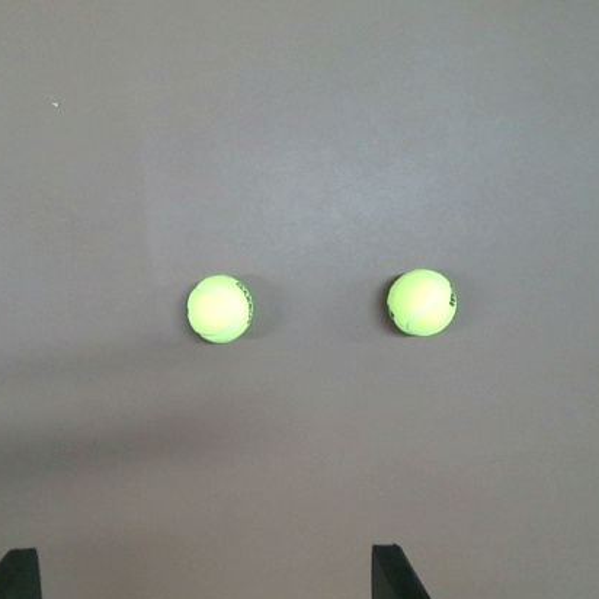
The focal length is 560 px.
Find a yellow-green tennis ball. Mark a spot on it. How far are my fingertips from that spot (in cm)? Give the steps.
Where the fingertips would meet: at (206, 556), depth ≈ 16.4 cm
Yellow-green tennis ball: at (422, 297), depth ≈ 55.0 cm
Ahead = object depth - fingertip depth = 55.0 - 16.4 = 38.6 cm
Right of the fingertips ≈ 18.6 cm
Down from the fingertips ≈ -11.3 cm
Total distance = √(ahead² + right² + down²) = √(38.6² + 18.6² + (-11.3)²) = 44.3 cm
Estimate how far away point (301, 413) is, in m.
0.63
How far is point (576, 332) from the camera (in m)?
0.61
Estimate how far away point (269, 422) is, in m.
0.63
